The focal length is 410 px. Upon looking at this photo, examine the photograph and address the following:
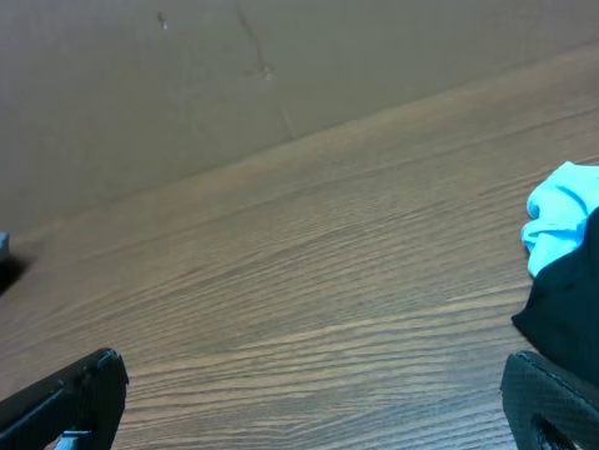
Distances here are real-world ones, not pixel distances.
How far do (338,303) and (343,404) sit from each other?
8.8 cm

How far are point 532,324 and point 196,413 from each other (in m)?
0.240

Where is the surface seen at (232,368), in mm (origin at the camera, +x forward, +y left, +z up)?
(320, 52, -112)

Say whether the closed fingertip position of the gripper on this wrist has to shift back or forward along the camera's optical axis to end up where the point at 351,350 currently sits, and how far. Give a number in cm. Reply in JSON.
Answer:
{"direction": "forward", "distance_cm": 19.7}

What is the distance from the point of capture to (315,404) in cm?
26.9

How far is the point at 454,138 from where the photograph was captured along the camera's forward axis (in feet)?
1.509

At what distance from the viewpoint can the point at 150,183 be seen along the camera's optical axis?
683 mm

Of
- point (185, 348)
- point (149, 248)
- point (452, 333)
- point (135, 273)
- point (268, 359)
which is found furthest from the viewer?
point (149, 248)

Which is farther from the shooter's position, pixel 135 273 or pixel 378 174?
pixel 135 273

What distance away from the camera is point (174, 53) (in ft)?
1.824

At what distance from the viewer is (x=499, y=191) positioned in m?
0.361

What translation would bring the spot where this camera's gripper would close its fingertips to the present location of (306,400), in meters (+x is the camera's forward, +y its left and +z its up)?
(0.179, -0.002, -0.084)

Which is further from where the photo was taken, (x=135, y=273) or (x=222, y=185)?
(x=222, y=185)

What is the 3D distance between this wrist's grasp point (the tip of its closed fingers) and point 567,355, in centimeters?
19.7

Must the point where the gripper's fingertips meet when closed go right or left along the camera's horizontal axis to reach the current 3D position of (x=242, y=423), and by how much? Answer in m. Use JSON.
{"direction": "left", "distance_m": 0.042}

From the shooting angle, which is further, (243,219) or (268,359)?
(243,219)

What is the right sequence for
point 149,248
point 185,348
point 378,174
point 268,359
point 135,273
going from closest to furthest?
1. point 268,359
2. point 185,348
3. point 378,174
4. point 135,273
5. point 149,248

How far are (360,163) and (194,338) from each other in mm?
278

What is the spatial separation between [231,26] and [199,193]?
0.761ft

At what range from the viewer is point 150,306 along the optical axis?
0.427 meters

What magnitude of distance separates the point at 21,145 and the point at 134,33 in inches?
10.87

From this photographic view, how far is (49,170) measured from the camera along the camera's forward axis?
0.676 meters

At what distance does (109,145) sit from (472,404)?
61.8 centimetres

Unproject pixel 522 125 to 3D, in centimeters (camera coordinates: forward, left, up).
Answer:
(42.8, -24.2, 10.8)

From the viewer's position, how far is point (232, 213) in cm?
51.7

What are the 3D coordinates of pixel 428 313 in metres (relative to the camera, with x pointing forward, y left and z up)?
(0.291, -0.094, -0.064)

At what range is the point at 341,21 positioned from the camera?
20.54 inches
